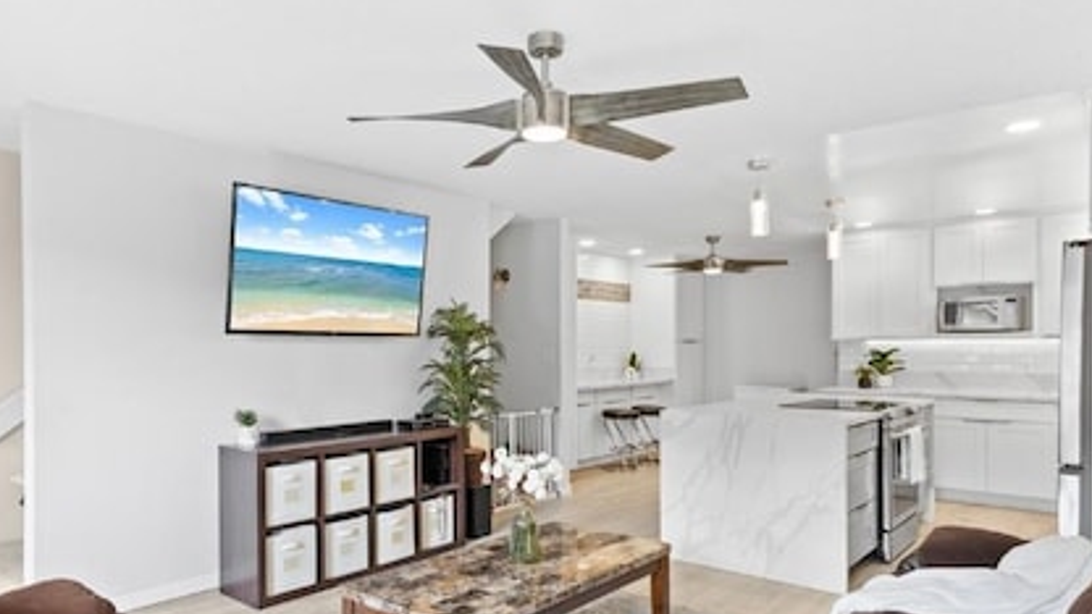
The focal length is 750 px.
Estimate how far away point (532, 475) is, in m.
2.841
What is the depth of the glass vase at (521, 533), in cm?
281.2
